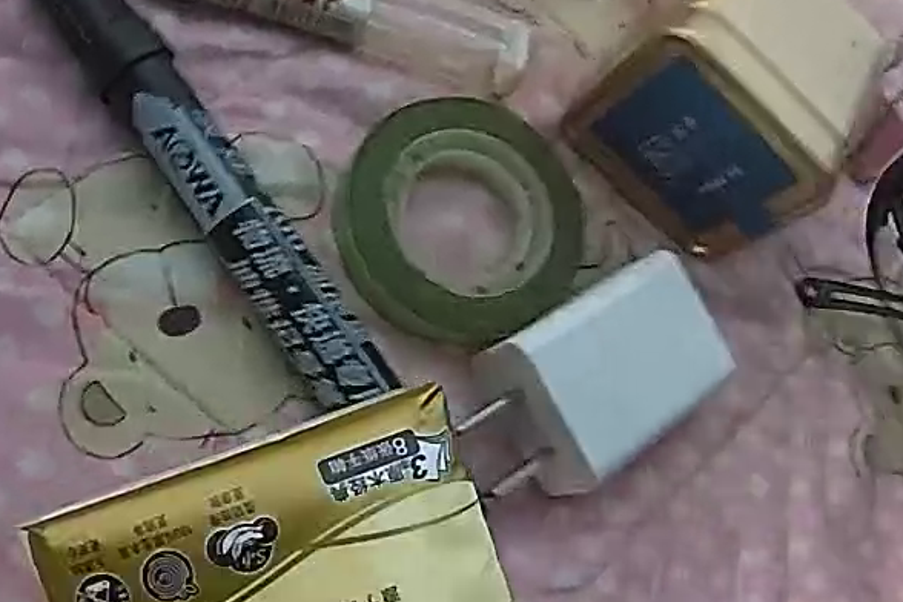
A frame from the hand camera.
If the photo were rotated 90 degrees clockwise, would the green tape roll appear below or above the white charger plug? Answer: above
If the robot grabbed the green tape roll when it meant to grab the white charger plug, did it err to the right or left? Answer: left
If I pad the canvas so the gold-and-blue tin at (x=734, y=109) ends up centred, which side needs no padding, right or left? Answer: left
